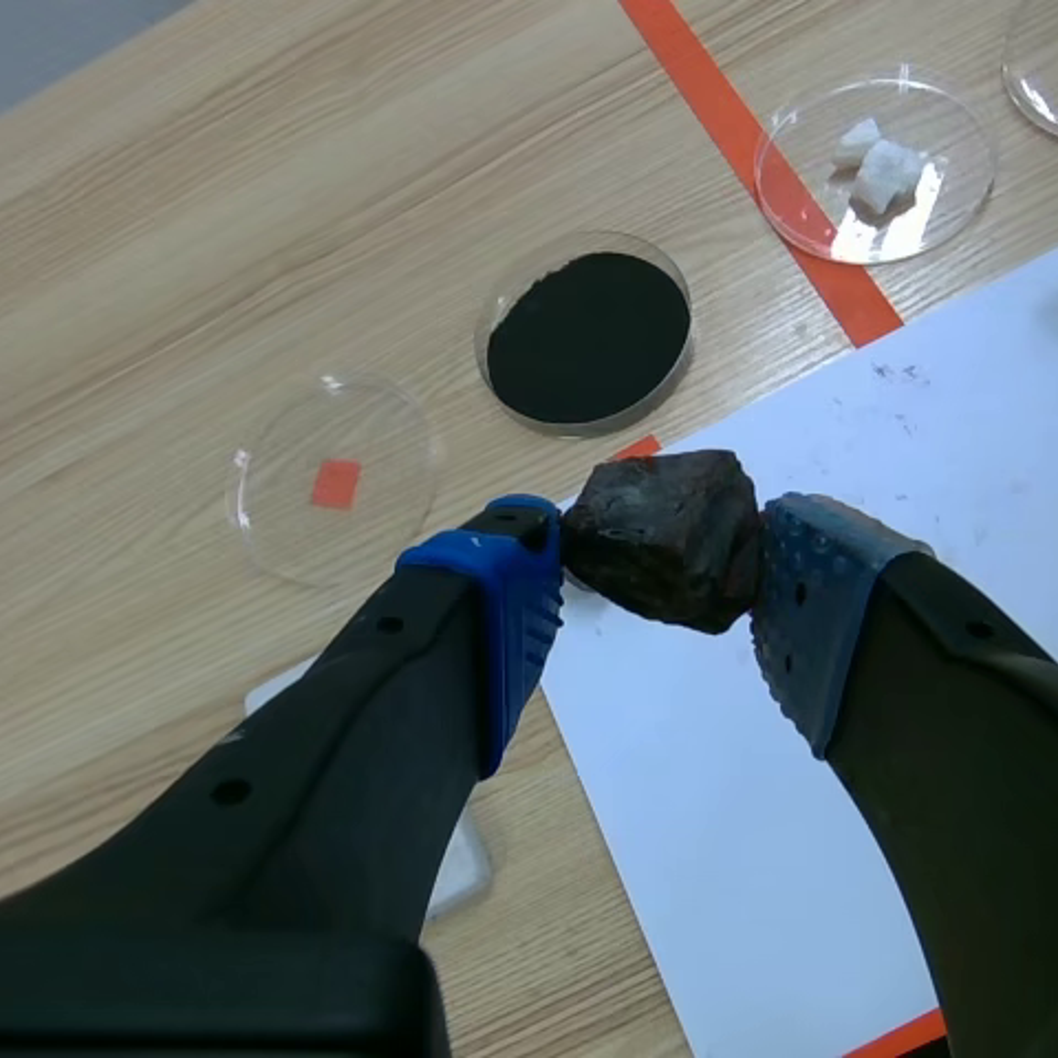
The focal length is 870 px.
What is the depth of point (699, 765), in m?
0.286
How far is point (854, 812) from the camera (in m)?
0.271
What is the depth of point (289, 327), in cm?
39.2
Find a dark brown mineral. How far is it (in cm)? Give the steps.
Position in the image: (662, 527)
Edges: (563, 541), (757, 541)
Span in pixels = 757 - 563 = 194 px
Actual span ≈ 3.2 cm
Distance from the camera = focal length · actual span / span in pixels = 870 · 3.2 / 194 = 14.4 cm
